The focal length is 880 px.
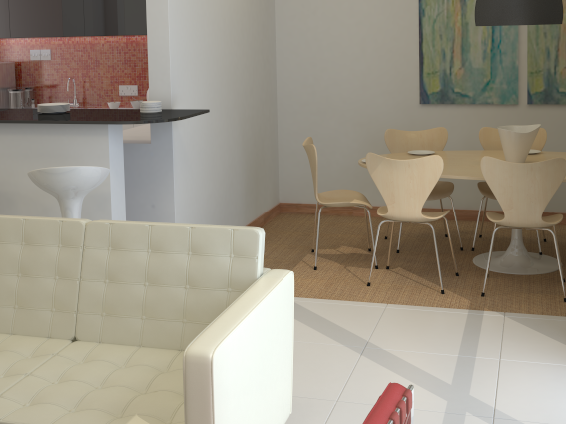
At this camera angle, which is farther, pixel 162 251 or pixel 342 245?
pixel 342 245

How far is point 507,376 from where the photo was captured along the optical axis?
4500 mm

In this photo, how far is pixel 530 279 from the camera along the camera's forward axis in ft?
20.1

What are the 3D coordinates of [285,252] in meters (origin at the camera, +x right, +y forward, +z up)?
(0.02, 6.91, -0.31)

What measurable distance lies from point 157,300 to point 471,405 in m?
1.55

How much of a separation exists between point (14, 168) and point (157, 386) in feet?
8.59

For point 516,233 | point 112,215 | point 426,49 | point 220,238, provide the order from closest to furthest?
point 220,238
point 112,215
point 516,233
point 426,49

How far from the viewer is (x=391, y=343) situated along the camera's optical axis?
496 cm

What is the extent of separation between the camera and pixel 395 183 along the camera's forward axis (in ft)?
19.0

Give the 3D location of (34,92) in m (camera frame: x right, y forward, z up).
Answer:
(-2.52, 8.80, 1.21)

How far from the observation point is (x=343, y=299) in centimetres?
575

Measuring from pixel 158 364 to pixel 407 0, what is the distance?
5.03 meters

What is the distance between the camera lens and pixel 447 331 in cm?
513

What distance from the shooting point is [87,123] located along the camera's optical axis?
16.9 feet

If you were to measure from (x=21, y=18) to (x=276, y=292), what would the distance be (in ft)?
19.2

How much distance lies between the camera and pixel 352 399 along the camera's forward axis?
168 inches

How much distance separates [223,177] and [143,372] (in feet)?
11.4

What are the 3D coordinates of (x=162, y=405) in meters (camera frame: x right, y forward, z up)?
(-0.42, 3.14, -0.66)

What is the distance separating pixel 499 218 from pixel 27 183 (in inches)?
119

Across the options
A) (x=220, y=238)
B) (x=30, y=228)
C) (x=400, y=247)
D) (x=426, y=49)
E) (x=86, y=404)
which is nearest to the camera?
(x=86, y=404)

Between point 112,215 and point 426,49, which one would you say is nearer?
point 112,215

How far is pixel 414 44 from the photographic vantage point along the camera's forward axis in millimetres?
7686

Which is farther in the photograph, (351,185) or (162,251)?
(351,185)
